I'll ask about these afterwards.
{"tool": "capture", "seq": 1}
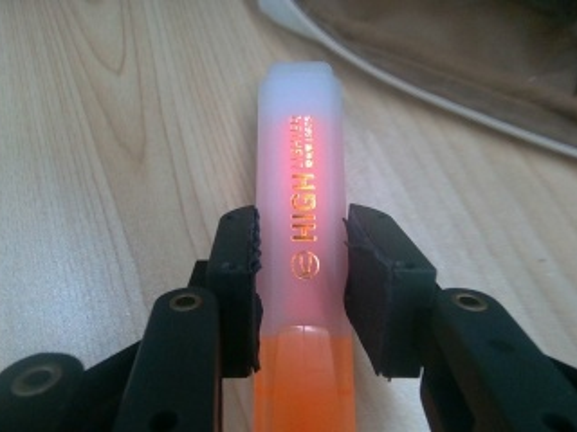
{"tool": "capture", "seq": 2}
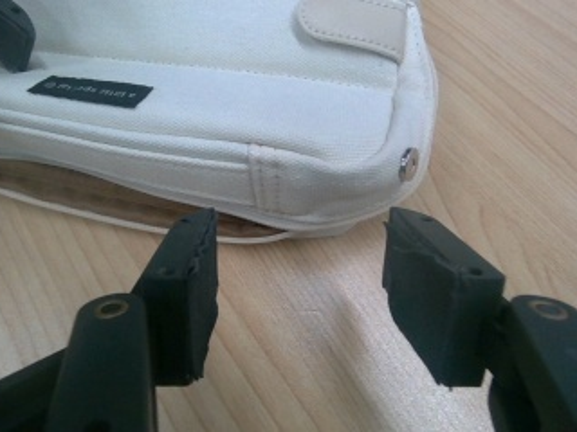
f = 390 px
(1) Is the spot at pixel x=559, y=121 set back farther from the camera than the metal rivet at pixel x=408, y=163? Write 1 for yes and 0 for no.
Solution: 1
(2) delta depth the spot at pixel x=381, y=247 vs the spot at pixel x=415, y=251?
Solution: approx. 6.8 cm
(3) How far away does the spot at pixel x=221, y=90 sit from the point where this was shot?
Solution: approx. 12.7 cm
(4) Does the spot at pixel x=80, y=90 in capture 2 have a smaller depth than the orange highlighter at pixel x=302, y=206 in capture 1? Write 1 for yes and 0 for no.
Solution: 0
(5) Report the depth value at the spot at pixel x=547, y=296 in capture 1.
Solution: approx. 11.8 cm
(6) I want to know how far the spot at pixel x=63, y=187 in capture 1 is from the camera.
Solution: approx. 13.1 cm
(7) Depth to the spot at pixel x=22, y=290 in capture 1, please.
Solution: approx. 11.9 cm
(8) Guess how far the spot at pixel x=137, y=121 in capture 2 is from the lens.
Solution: approx. 11.7 cm
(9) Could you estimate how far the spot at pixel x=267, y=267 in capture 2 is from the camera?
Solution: approx. 15.1 cm
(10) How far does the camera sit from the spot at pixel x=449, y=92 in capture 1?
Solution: approx. 13.9 cm
